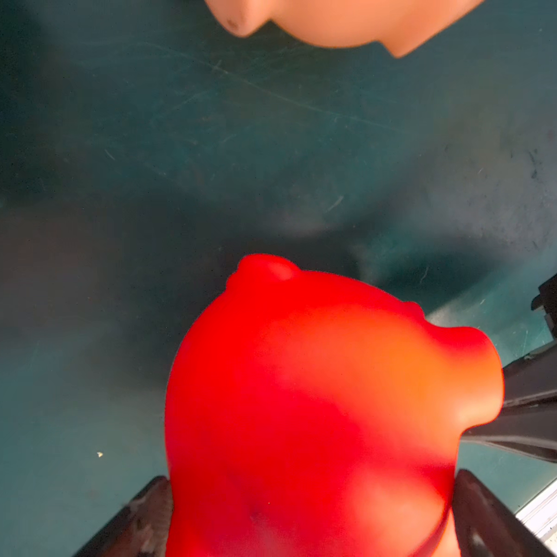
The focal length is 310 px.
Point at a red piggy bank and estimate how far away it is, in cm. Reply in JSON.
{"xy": [326, 397], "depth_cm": 8.3}
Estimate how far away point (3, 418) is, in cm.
13.2
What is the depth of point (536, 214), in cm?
20.2
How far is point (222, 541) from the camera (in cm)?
8.1
